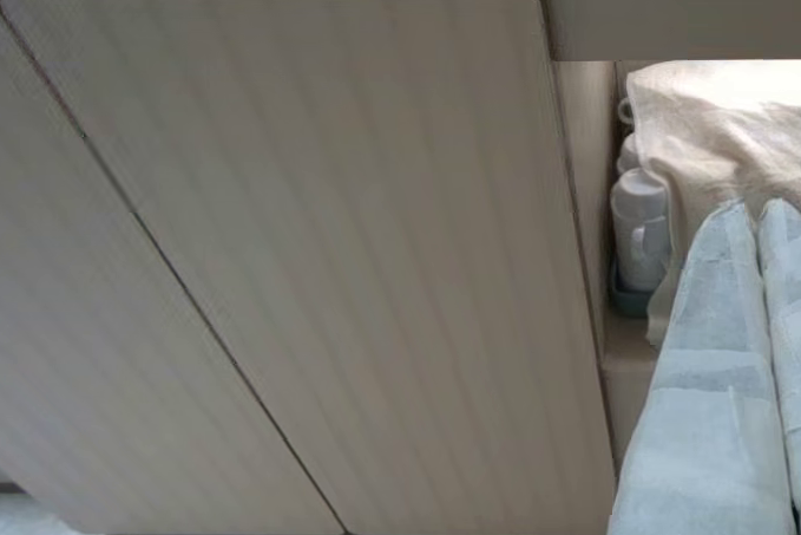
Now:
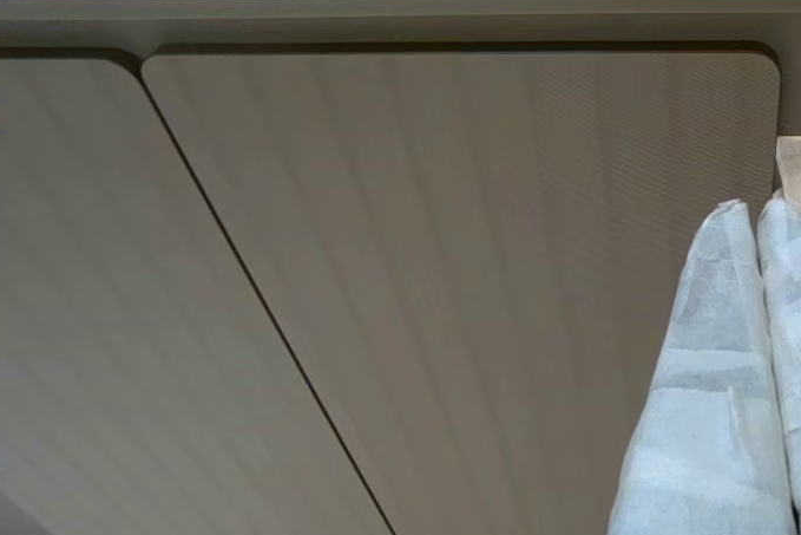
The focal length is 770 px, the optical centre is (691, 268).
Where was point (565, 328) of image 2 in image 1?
[407, 244]
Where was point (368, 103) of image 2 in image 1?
[200, 33]
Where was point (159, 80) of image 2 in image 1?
[17, 13]
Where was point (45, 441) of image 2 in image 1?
out of view
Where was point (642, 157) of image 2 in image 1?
[440, 80]
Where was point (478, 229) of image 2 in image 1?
[313, 149]
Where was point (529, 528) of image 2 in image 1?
[415, 446]
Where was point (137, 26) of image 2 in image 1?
out of view
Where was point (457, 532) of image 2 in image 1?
[352, 451]
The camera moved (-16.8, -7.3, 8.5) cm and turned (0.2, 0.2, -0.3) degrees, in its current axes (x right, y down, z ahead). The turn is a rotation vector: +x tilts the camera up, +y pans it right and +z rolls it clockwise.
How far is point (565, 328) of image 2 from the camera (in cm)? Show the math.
Same point in image 1: (407, 244)
Lens distortion: small
Corrected for the turn = (407, 244) rotated by (-0.2, -0.2, 0.3) degrees = (404, 245)
Disparity in x = 404 - 565 = -161 px
Pixels from centre = 404 - 691 = -287 px
Depth = (focal length · move right - pixels from centre · move ahead) / disparity = (770 · (-16.8) - (-287) · 8.5) / (-161) = (-12936 - (-2439.5)) / (-161) = -10496.5 / (-161) = 65.2 cm
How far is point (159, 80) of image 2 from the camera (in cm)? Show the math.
Same point in image 1: (17, 13)
Lens distortion: too large to triangulate
Estimated depth ≈ 49.1 cm
